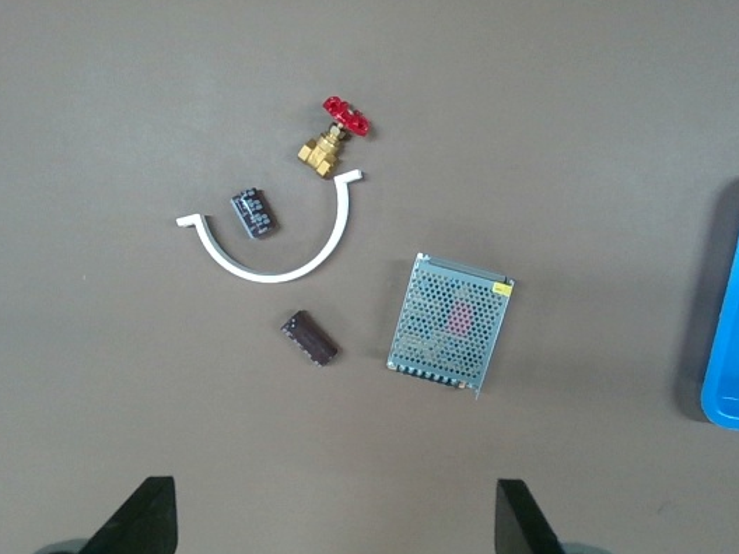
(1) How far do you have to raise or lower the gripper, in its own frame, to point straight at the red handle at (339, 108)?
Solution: Up by 8.6 in.
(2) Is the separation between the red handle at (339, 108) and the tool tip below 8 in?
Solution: No.
